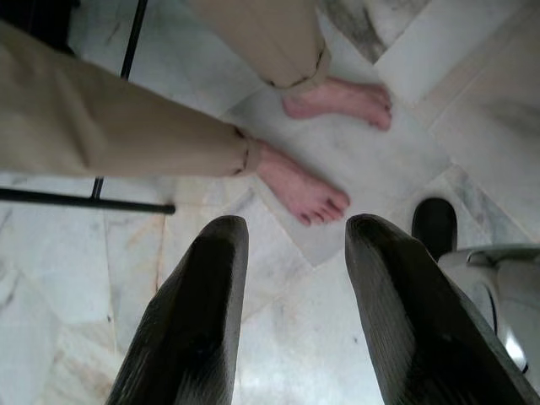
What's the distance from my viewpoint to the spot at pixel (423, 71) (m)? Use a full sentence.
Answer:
The spot at pixel (423, 71) has a depth from the camera of 0.629 m.
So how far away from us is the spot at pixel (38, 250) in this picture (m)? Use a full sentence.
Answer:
The spot at pixel (38, 250) is at a depth of 0.904 m.
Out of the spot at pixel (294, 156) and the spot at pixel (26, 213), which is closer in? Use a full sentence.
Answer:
The nearer to the camera, of the spot at pixel (294, 156) and the spot at pixel (26, 213), is the spot at pixel (294, 156).
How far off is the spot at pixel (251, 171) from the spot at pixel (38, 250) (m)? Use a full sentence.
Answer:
The spot at pixel (251, 171) lies at a distance from the spot at pixel (38, 250) of about 0.687 m.
